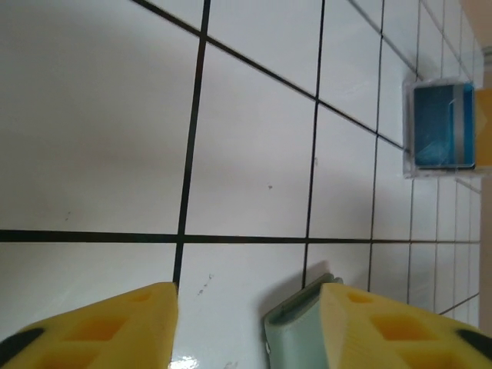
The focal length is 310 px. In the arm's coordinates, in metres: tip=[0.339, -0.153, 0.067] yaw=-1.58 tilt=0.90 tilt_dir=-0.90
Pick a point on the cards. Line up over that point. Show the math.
Cards: pixel (440, 127)
Where the gripper would land: (159, 269)
Offset right in the picture ~ 0.301 m
Offset up in the picture ~ 0.109 m
Picture right, in the arm's axes = (cos(yaw), sin(yaw)) = (cos(-1.58), sin(-1.58)) = (-0.009, -1.000)
Picture up, in the arm's axes = (-sin(yaw), cos(yaw)) = (1.000, -0.009)
Move = offset right * picture right + offset up * picture up = 0.301 * (-0.009, -1.000) + 0.109 * (1.000, -0.009) = (0.106, -0.302) m
Goal = tip + move = (0.339, -0.153) + (0.106, -0.302) = (0.445, -0.455) m
Distance to move = sqrt(0.106**2 + (-0.302)**2) = 0.320 m
Already lined up (within 0.02 m)? 0.320 >= 0.02, so no
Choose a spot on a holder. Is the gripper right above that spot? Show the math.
Holder: pixel (296, 327)
Where the gripper would land: (159, 269)
Offset right in the picture ~ 0.080 m
Offset up in the picture ~ -0.043 m
Picture right, in the arm's axes = (cos(yaw), sin(yaw)) = (cos(-1.58), sin(-1.58)) = (-0.009, -1.000)
Picture up, in the arm's axes = (-sin(yaw), cos(yaw)) = (1.000, -0.009)
Move = offset right * picture right + offset up * picture up = 0.080 * (-0.009, -1.000) + (-0.043) * (1.000, -0.009) = (-0.044, -0.080) m
Goal = tip + move = (0.339, -0.153) + (-0.044, -0.080) = (0.295, -0.233) m
Distance to move = sqrt((-0.044)**2 + (-0.080)**2) = 0.091 m
Lined up (within 0.02 m)? 0.091 >= 0.02, so no
